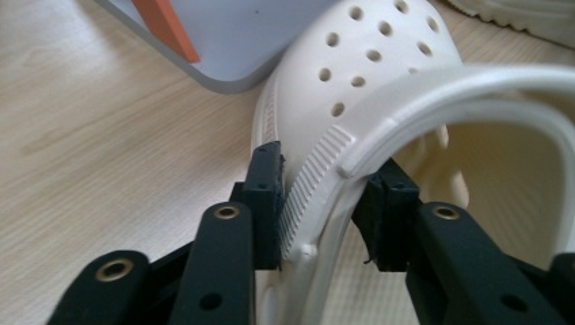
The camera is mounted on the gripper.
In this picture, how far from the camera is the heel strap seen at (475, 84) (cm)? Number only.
7.6
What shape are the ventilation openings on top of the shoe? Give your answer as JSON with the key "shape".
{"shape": "round"}
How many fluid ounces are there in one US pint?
16 fluid ounces
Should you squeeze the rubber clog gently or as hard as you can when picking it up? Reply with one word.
Gently
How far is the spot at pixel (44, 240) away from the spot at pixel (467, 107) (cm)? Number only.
17.9
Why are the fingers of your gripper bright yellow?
They aren't yellow; the gripper's fingers are black.
